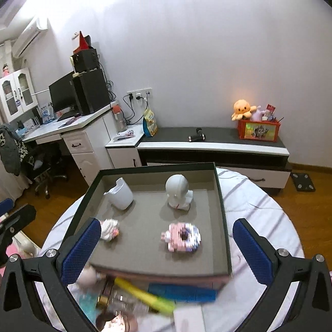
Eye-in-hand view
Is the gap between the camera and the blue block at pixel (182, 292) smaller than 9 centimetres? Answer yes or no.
no
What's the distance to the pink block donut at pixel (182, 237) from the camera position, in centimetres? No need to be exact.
24
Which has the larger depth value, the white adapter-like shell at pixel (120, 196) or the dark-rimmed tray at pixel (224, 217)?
white adapter-like shell
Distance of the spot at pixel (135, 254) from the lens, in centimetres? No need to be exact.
24
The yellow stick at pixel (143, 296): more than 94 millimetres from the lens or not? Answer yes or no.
yes
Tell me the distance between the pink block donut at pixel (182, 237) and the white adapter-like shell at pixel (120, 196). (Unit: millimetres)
149
